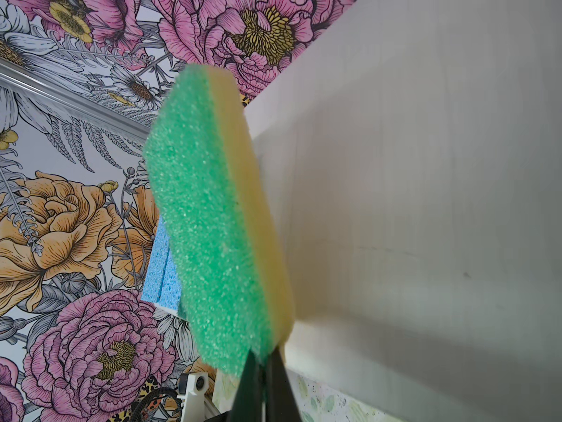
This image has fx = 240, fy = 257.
[INFO] the surface at column 189, row 178 compared to the surface at column 353, row 157, nearer: The surface at column 189, row 178.
[INFO] depth reading for the surface at column 164, row 263: 261 mm.
[INFO] distance from camera to the surface at column 120, row 408: 593 mm.
[INFO] the surface at column 134, row 55 observed depth: 441 mm.
